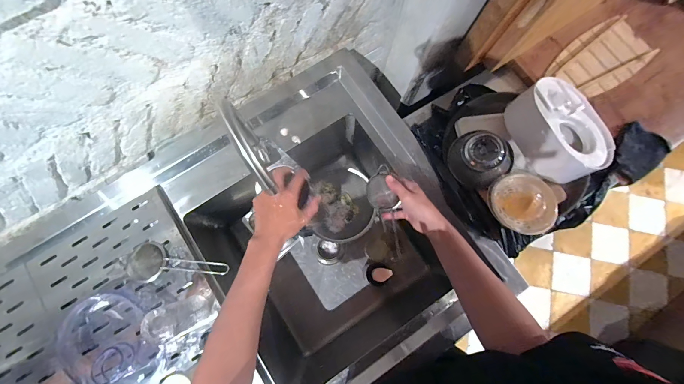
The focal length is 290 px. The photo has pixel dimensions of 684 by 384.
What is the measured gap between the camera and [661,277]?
141.6 centimetres

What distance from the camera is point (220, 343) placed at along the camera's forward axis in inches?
15.07

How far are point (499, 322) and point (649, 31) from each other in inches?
35.24

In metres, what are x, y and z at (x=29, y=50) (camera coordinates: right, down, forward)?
(-0.439, -0.199, 0.406)

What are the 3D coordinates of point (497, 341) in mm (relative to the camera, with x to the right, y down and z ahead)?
(241, 233, 448)

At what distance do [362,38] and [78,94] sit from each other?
688mm

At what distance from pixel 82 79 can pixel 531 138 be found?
34.01 inches

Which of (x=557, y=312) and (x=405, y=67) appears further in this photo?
(x=557, y=312)

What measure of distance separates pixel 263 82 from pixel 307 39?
0.160m

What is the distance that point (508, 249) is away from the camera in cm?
66.6

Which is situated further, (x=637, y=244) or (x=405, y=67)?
(x=637, y=244)

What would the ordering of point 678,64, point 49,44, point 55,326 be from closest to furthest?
point 49,44 < point 55,326 < point 678,64

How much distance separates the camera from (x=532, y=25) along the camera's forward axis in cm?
60.8

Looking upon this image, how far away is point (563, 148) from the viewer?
59.2 centimetres

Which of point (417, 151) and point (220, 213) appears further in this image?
point (220, 213)

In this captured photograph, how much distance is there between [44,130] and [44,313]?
397 millimetres

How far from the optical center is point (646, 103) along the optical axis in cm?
72.2

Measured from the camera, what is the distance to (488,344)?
0.454m

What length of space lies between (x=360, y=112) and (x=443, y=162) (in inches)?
9.51

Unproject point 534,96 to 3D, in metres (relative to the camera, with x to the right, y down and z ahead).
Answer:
(0.414, -0.205, 0.622)

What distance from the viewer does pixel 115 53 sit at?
1.570 ft

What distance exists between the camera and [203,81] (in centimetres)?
63.5

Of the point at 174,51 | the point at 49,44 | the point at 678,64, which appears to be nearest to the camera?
the point at 49,44
